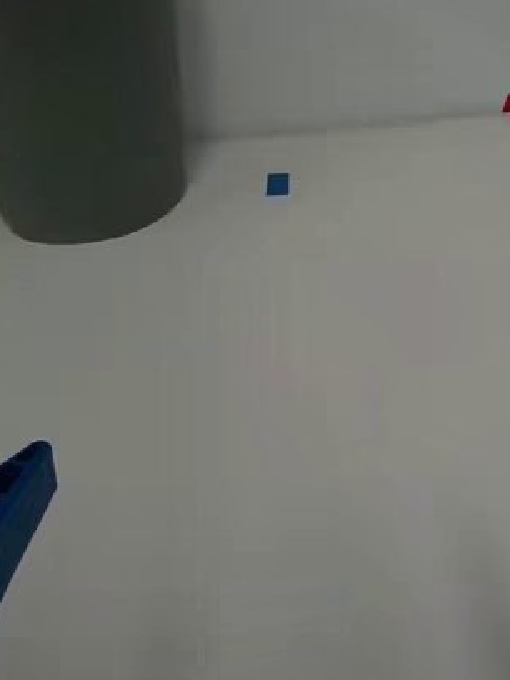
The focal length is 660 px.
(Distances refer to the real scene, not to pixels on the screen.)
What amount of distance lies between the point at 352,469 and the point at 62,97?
295mm

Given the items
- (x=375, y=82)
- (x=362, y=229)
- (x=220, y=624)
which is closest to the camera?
(x=220, y=624)

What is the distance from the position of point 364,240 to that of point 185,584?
0.891 feet

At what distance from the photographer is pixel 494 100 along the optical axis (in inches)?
23.76

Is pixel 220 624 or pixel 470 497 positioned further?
pixel 470 497

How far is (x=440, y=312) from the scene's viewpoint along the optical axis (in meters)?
0.40

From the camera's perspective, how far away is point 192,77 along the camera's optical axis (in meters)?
0.59

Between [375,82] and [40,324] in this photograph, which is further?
[375,82]

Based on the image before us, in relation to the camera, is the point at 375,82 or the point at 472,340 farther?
the point at 375,82

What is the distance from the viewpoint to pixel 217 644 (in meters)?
0.27

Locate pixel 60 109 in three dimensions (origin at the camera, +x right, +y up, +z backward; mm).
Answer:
(-128, 152, -423)

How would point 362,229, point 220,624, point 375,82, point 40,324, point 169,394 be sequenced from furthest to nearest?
point 375,82 > point 362,229 > point 40,324 > point 169,394 > point 220,624

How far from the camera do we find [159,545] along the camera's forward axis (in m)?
0.30

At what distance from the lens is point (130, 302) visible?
0.44 metres

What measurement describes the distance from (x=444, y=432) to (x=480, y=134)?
14.39 inches

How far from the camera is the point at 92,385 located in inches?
15.04

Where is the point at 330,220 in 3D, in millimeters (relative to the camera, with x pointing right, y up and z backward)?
(58, 91, -493)

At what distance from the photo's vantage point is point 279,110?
615 millimetres

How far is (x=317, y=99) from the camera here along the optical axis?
60.7cm

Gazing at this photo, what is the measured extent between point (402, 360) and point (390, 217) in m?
0.16

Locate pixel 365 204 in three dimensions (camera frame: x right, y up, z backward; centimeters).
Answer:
(8.7, 10.7, -50.6)

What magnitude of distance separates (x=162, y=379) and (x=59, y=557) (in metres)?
0.11

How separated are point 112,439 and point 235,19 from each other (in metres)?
0.40
